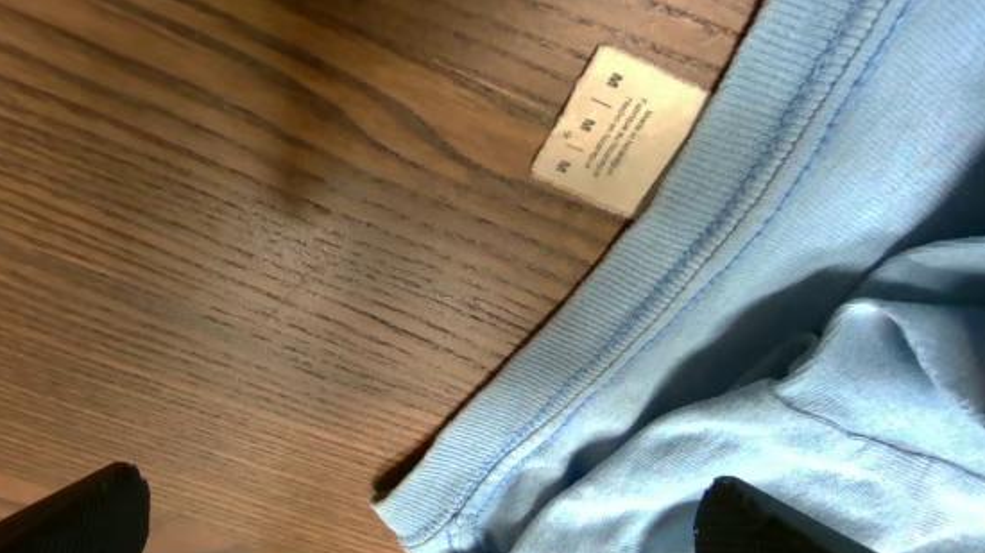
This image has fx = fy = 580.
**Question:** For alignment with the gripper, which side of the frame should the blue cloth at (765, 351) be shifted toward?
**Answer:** Left

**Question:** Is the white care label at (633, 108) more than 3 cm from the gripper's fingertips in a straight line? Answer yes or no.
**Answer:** Yes

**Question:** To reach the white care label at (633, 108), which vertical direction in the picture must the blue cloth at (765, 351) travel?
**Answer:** Up

